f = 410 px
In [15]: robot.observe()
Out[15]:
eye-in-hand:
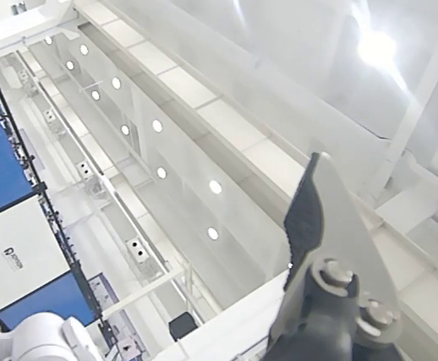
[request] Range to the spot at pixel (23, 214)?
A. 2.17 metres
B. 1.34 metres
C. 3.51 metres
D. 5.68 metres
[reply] C
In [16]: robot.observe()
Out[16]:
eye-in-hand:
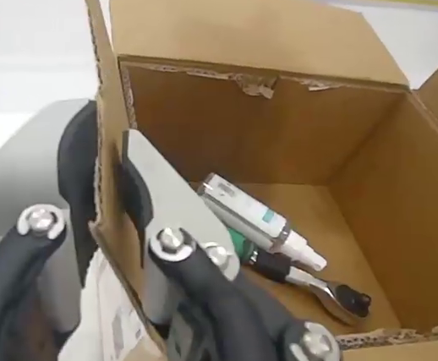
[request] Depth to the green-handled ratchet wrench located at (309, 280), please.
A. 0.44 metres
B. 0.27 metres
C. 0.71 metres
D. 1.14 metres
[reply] A
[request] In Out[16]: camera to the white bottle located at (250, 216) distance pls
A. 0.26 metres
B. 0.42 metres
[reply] B
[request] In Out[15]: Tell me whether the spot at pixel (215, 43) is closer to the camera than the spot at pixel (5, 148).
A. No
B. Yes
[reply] A
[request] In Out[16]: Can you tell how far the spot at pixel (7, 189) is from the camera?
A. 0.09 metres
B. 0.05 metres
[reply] A
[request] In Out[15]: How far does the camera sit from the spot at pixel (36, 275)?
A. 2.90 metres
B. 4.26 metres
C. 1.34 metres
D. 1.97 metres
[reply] B
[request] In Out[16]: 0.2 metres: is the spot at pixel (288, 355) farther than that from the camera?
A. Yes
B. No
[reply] B
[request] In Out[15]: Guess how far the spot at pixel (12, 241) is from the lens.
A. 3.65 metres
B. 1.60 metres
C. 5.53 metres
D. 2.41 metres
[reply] A
